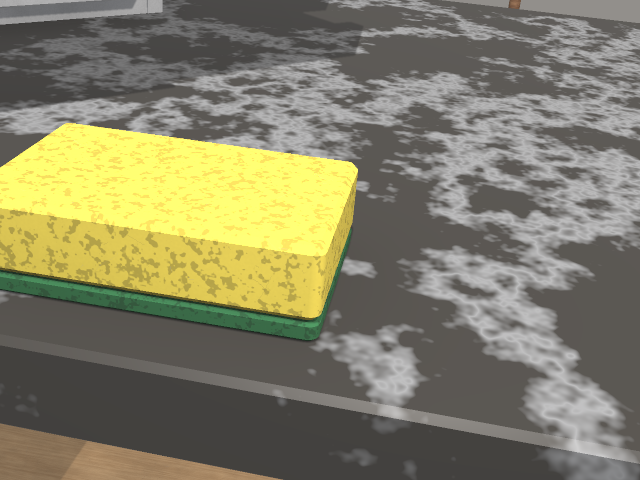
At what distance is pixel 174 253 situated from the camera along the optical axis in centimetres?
21.7

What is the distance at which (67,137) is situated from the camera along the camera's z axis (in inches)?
10.46

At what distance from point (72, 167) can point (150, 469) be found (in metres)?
1.062

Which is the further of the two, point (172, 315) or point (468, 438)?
point (172, 315)

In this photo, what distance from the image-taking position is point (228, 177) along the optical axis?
0.247 meters

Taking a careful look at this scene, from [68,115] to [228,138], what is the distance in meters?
0.074

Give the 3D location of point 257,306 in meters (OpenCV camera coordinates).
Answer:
(-0.017, 0.018, 0.220)

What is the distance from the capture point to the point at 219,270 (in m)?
0.217

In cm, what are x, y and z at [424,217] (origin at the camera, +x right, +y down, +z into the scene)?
(3.8, -0.8, 30.1)

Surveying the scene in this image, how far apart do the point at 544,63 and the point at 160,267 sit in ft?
1.246

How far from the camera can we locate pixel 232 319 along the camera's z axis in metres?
0.223

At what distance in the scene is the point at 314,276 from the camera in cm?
21.3

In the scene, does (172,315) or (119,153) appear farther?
(119,153)

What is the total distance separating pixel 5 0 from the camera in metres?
0.490

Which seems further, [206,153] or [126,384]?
[206,153]

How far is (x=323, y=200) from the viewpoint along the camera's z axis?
23.7cm

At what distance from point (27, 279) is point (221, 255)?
0.190 ft
